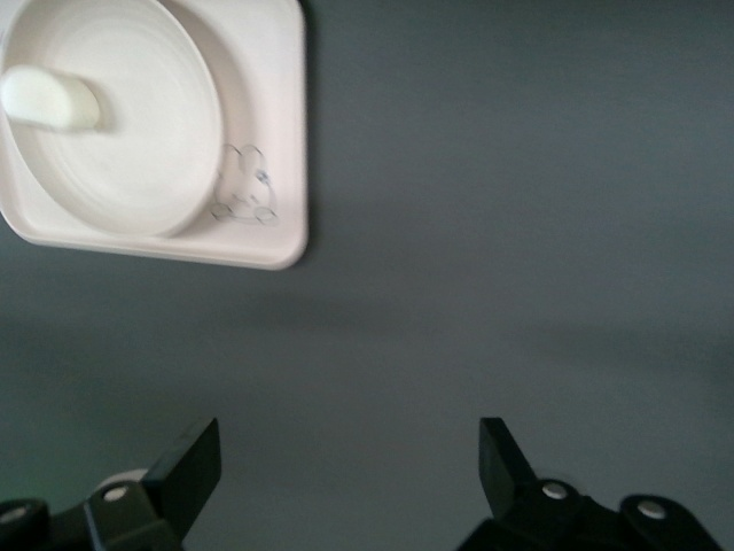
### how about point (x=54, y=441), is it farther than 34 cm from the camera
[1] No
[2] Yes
2

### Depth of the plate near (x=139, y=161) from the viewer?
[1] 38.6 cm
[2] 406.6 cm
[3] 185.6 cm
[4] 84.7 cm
1

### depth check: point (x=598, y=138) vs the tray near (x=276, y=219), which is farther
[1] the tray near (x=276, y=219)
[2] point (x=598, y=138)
1

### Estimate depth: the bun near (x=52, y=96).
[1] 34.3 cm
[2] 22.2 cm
1

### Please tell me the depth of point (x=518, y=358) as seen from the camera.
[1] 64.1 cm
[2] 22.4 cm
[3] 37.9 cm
3

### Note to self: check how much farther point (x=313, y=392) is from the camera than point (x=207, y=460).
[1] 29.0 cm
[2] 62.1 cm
1

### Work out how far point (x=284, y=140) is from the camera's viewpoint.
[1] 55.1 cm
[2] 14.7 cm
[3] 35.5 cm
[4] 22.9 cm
3

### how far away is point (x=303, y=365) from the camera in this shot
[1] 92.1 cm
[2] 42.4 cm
2

